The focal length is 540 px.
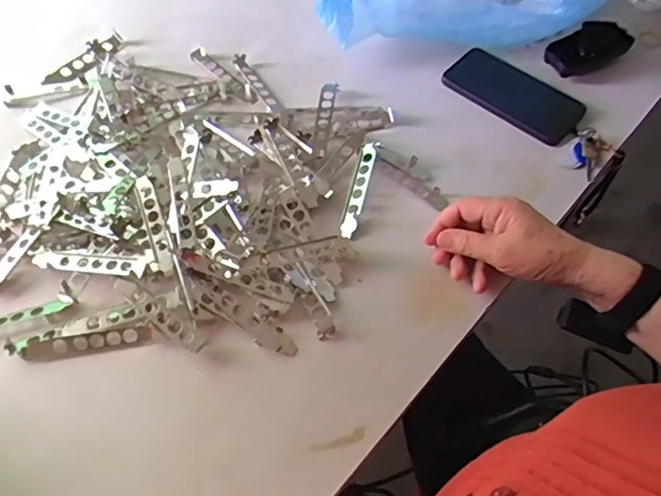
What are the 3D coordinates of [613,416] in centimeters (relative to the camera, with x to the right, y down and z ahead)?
(15.6, 9.3, 29.6)

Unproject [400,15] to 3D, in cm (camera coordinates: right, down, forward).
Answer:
(9.0, -29.9, 69.0)

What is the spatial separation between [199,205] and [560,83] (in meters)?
0.446

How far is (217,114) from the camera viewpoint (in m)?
0.656

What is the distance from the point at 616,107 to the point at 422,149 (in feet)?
0.792

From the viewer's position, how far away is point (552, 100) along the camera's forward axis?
64.8 centimetres

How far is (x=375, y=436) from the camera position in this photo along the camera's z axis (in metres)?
0.459

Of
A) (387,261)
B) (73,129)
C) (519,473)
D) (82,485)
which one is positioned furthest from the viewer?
(73,129)

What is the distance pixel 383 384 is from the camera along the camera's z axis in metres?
0.482

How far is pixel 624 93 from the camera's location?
0.647 meters

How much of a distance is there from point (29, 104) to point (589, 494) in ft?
2.301

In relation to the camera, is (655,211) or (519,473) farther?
(655,211)

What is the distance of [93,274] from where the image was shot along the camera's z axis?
533mm

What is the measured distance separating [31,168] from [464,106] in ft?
1.654

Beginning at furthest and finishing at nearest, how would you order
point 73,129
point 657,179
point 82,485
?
1. point 657,179
2. point 73,129
3. point 82,485

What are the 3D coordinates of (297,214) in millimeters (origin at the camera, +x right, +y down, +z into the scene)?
(-34, -35, 558)

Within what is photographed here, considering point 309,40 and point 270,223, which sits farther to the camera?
point 309,40

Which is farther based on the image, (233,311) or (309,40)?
(309,40)

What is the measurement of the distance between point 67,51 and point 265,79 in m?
0.269

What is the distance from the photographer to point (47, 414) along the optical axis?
480mm

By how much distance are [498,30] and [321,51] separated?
218mm

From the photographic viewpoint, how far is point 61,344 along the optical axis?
501 millimetres

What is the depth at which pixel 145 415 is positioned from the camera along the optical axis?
1.559 feet
